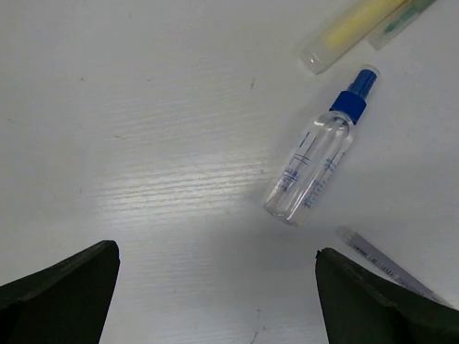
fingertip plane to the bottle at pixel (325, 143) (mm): 131
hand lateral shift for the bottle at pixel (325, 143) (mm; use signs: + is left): -77
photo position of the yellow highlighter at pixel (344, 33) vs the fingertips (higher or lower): higher
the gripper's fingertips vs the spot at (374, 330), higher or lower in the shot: higher
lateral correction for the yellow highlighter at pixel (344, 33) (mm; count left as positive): -92
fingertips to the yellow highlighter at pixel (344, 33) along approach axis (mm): 199
